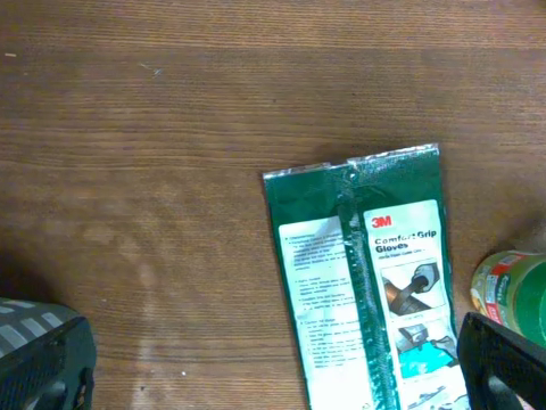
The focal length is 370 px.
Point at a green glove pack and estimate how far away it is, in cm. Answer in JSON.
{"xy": [357, 210], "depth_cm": 29.9}
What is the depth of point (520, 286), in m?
0.248
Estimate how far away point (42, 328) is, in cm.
24.3
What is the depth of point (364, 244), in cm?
29.7
